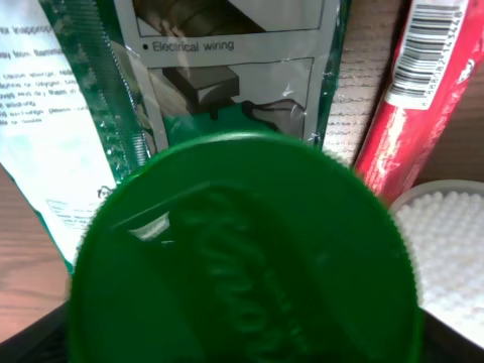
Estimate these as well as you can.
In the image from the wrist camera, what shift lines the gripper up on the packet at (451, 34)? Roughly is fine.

2 inches right; 3 inches up

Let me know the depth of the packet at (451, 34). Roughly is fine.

about 4 inches

